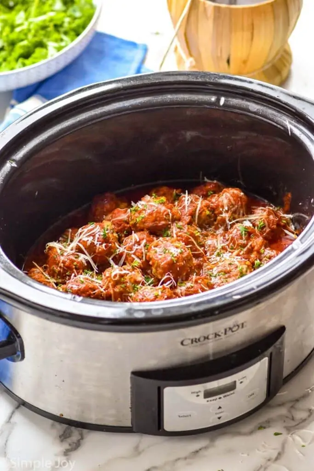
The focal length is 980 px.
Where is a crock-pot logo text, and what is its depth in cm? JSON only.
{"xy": [214, 335], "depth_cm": 78.3}
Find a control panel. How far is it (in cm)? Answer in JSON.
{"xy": [208, 390], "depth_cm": 81.1}
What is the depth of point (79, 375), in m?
0.82
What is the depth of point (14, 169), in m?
0.91
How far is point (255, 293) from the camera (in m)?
0.77
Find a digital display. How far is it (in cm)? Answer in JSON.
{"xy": [219, 390], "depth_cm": 81.6}
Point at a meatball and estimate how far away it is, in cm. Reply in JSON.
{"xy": [153, 215], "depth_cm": 96.8}
